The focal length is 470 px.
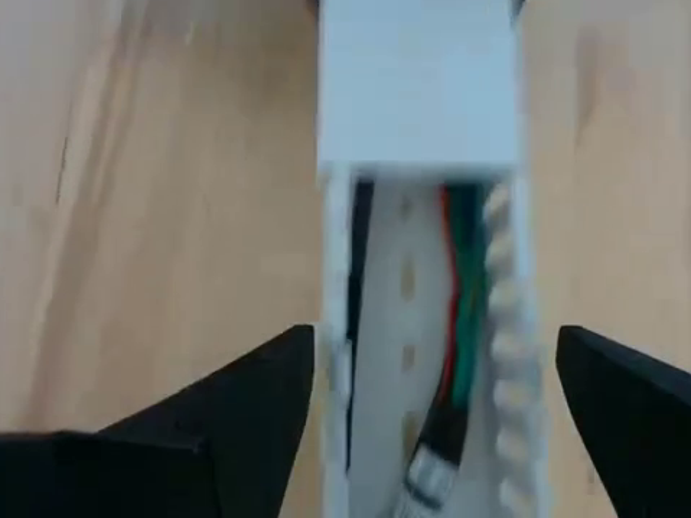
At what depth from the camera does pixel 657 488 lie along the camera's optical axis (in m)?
0.069

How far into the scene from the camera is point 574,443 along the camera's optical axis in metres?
0.160

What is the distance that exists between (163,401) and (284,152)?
116mm

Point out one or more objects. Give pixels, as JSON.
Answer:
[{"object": "cables", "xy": [460, 287]}]

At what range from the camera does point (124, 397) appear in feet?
0.502

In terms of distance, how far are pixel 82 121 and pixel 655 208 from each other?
0.212m

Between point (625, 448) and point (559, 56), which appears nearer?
point (625, 448)

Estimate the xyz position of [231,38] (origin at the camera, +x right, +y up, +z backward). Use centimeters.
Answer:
(-4.1, 8.0, -17.2)

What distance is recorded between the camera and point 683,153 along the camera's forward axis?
0.583 feet

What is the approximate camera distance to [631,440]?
0.075 meters

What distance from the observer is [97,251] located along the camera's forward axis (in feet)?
0.520

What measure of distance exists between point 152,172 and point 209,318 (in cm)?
5.3

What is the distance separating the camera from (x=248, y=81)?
0.170 m

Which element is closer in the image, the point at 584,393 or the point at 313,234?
the point at 584,393

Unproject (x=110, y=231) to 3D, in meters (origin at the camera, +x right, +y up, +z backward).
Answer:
(-0.077, 0.009, -0.160)

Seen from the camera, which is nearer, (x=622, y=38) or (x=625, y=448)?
(x=625, y=448)

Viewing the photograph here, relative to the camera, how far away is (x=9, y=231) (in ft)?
0.518
